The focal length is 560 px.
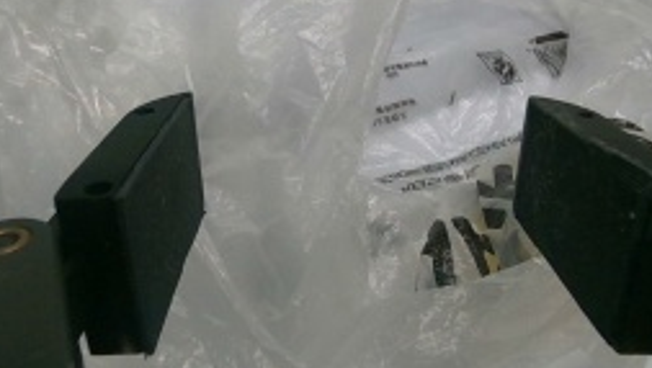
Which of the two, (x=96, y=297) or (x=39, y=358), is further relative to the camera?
(x=96, y=297)

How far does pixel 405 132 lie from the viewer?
21.8 cm

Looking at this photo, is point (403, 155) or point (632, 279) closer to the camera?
point (632, 279)

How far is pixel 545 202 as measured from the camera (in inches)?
4.10

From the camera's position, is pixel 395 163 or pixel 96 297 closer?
pixel 96 297

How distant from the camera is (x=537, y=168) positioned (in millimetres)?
107

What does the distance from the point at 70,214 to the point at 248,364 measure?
4.78 inches

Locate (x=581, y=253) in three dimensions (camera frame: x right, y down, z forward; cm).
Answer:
(4.2, 1.1, 9.2)

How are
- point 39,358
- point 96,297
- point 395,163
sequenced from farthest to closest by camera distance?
1. point 395,163
2. point 96,297
3. point 39,358

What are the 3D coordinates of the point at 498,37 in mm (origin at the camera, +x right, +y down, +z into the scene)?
(76, -64, 242)

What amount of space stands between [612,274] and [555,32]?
0.628 feet

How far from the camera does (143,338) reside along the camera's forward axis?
3.21 inches

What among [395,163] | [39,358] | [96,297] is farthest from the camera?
[395,163]

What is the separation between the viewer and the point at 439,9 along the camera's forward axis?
24.5 cm

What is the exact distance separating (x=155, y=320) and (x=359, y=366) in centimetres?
11.6

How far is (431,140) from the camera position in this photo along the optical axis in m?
0.22

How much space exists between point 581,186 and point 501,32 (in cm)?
16.9

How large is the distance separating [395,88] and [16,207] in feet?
0.47

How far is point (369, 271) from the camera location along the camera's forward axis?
197 millimetres

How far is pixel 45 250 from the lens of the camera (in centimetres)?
7.0

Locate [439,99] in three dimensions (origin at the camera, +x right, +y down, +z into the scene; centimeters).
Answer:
(4.6, -3.5, 22.6)

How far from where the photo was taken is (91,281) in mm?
77

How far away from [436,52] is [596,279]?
0.16m
